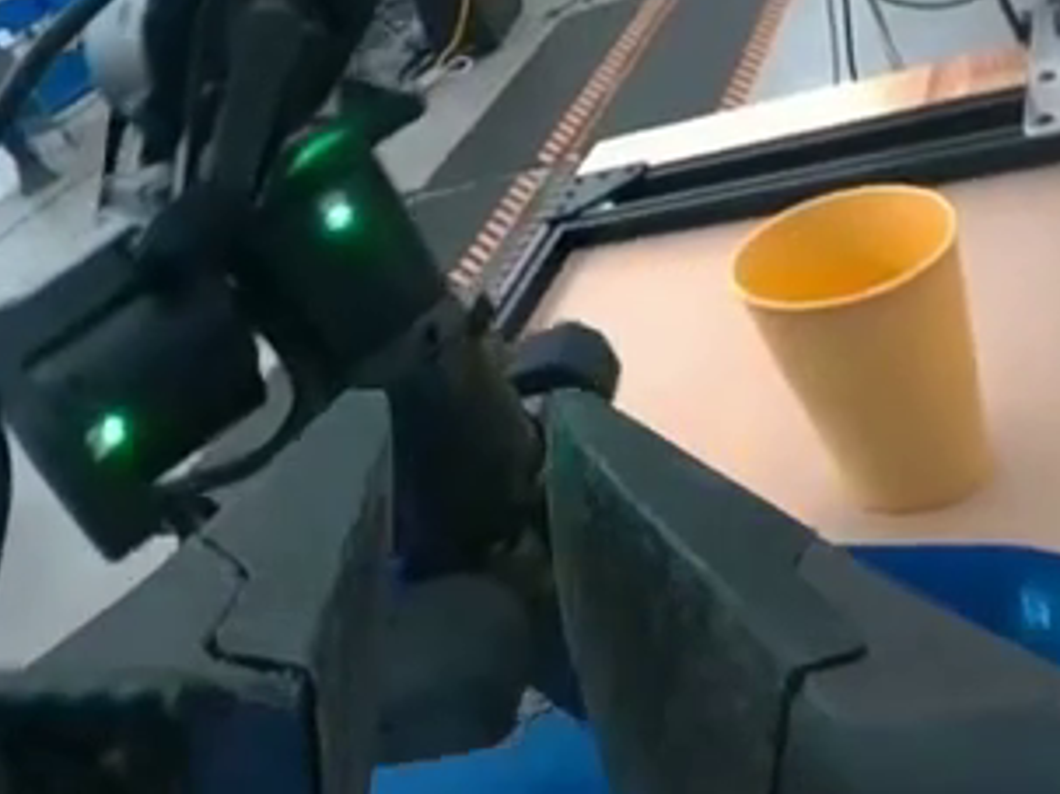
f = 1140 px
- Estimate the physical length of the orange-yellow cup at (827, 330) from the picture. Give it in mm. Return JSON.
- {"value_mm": 125}
